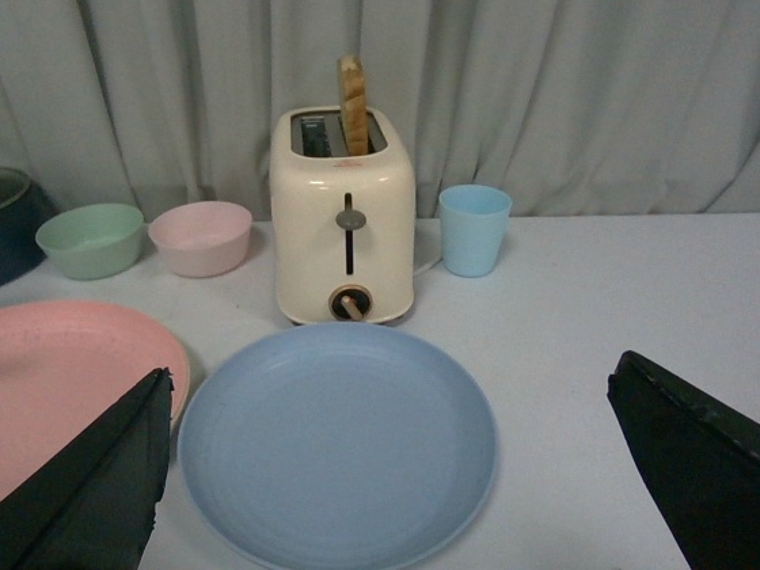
The direct distance between the blue cup at <475, 228> and the pink plate at <19, 401> works out to 453 mm.
The length of the blue cup is about 106 mm.
The blue plate at <337, 441> is at a depth of 408 mm.
Side to side, the width of the blue cup is about 68 mm.
